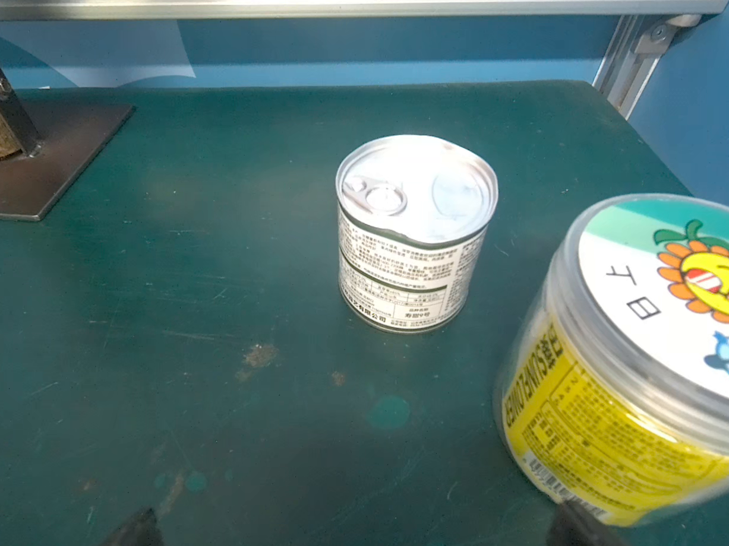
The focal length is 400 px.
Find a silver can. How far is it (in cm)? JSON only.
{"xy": [415, 184], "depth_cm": 19.8}
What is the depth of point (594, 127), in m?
0.36
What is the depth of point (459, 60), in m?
0.39
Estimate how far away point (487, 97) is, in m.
0.39
